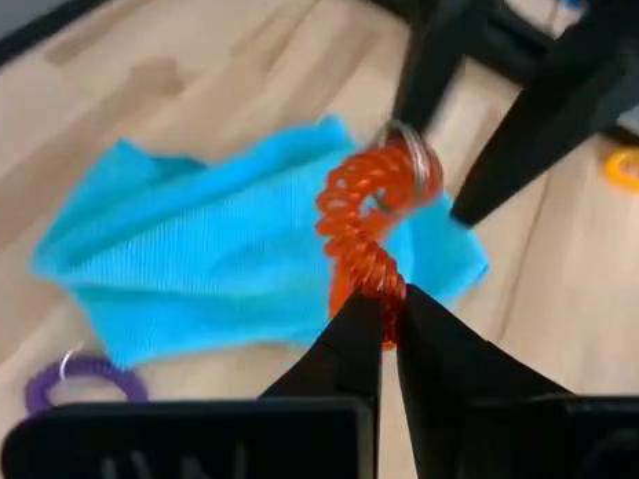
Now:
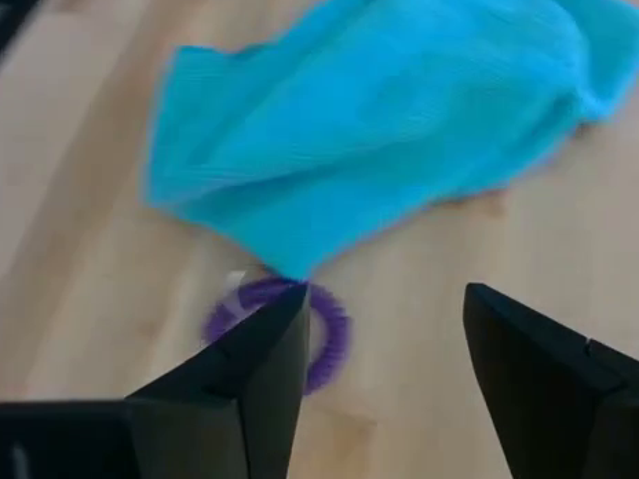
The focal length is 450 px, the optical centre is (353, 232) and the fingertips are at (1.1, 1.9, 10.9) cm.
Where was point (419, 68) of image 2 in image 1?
[278, 248]
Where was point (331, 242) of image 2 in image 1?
[158, 349]
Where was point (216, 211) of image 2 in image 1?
[83, 292]
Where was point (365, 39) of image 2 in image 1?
[248, 210]
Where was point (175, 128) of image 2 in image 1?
[79, 216]
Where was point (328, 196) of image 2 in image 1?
[172, 315]
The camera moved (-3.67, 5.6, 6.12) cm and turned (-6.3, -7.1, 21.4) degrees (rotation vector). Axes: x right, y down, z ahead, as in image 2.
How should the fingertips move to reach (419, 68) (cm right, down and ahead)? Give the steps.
In image 1: (278, 248)
Lens distortion: small
With the camera's turn undone = (278, 248) rotated by (6.3, 7.1, -21.4) degrees = (335, 215)
Parallax in y = 215 - 68 = 147 px
Pixels from centre = 215 - 232 = -17 px
Depth = (focal length * move down - pixels from centre * move ahead) / parallax = (450 * 5.6 - (-17) * 6.12) / 147 = (2520 - (-104.04)) / 147 = 2624.04 / 147 = 17.9 cm
Right of the camera = (x - centre x) * depth / focal length = (419 - 353) * 17.9 / 450 = 2.6 cm
Down from the camera = (y - centre y) * depth / focal length = (68 - 232) * 17.9 / 450 = -6.5 cm
Offset = (right, down, depth) - fingertips = (2.6, -6.5, 17.9) - (1.1, 1.9, 10.9) = (1.5, -8.4, 7.0) cm
Between the fingers? no
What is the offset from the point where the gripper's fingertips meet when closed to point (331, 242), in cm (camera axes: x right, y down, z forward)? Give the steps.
In image 1: (158, 349)
Lens distortion: small
With the camera's turn undone = (158, 349) rotated by (6.3, 7.1, -21.4) degrees = (267, 344)
Parallax in y = 344 - 242 = 102 px
Pixels from centre = 344 - 232 = 112 px
Depth = (focal length * move down - pixels from centre * move ahead) / parallax = (450 * 5.6 - 112 * 6.12) / 102 = (2520 - 685.44) / 102 = 1834.56 / 102 = 18.0 cm
Right of the camera = (x - centre x) * depth / focal length = (331 - 353) * 18.0 / 450 = -0.9 cm
Down from the camera = (y - centre y) * depth / focal length = (242 - 232) * 18.0 / 450 = 0.4 cm
Offset = (right, down, depth) - fingertips = (-0.9, 0.4, 18.0) - (1.1, 1.9, 10.9) = (-2.0, -1.5, 7.1) cm
Between the fingers? no
